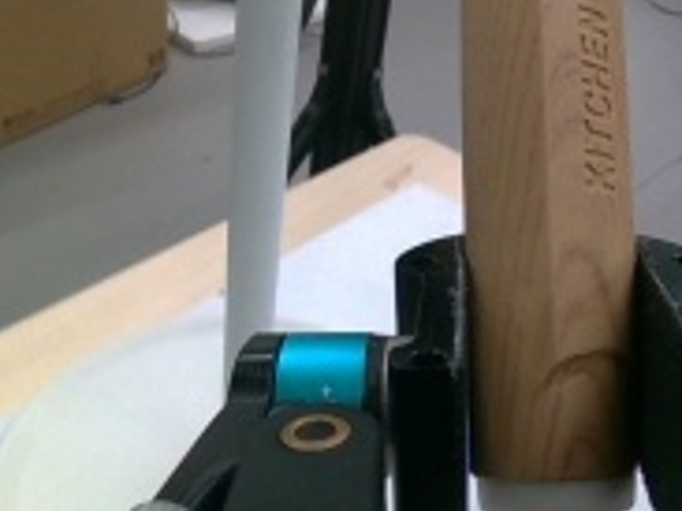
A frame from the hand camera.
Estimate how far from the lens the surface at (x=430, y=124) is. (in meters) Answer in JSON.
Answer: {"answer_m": 2.17}
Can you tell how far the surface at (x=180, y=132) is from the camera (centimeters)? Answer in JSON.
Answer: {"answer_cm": 188}
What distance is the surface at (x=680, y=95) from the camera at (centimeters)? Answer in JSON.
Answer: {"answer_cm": 244}
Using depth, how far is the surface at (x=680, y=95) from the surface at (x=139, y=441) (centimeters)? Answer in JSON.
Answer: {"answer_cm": 243}
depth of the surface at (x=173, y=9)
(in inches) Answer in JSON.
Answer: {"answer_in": 92}
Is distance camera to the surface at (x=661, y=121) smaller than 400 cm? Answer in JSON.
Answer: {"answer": true}
